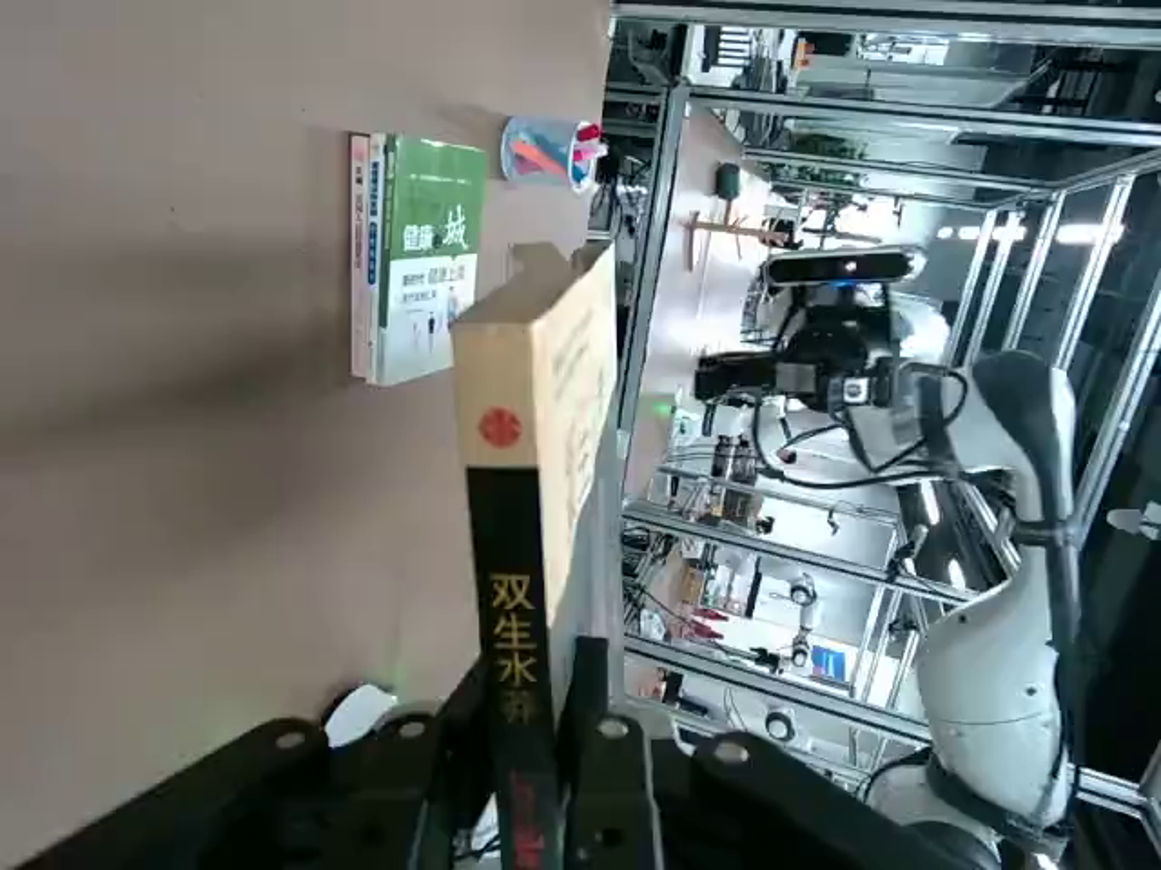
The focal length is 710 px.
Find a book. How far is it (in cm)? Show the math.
Pixel: (429, 216)
Opposite edges: (418, 376), (430, 140)
Span in pixels = √((430 − 418)² + (376 − 140)²) = 236 px
Actual span ≈ 23.5 cm
Depth = focal length × actual span / span in pixels = 710 × 23.5 / 236 = 70.7 cm
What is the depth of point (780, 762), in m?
0.101
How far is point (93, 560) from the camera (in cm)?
48.3
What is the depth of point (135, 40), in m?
0.431
